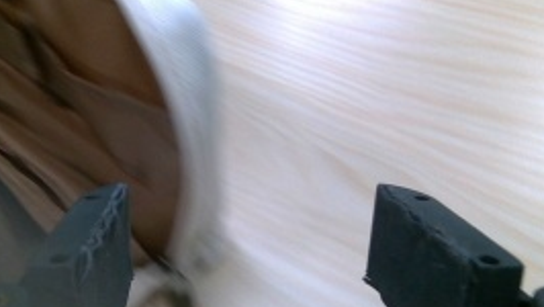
Which one is closer up, the spot at pixel 160,277 or the spot at pixel 514,64? -> The spot at pixel 160,277 is closer.
Which one is closer up, the spot at pixel 438,93 or the spot at pixel 467,293? -> The spot at pixel 467,293 is closer.
Which one is closer up, the spot at pixel 230,56 or the spot at pixel 487,132? -> The spot at pixel 487,132 is closer.
Quick one: depth of the spot at pixel 379,80? -> Its depth is about 10.0 inches.
